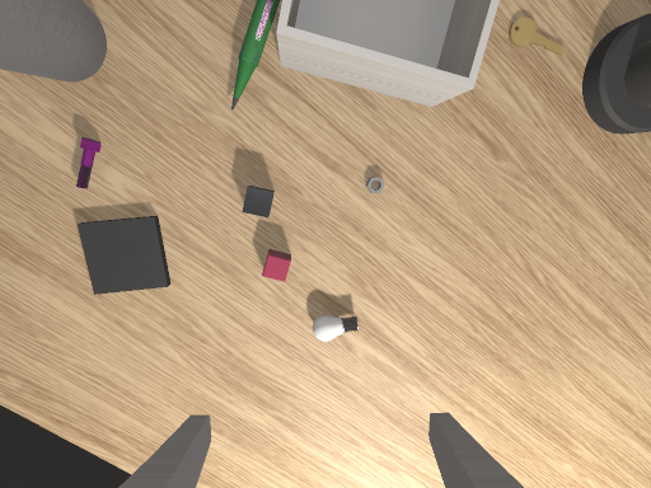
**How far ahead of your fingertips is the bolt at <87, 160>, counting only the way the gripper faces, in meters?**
0.188 meters

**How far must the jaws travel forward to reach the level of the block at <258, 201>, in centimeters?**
18.8 centimeters

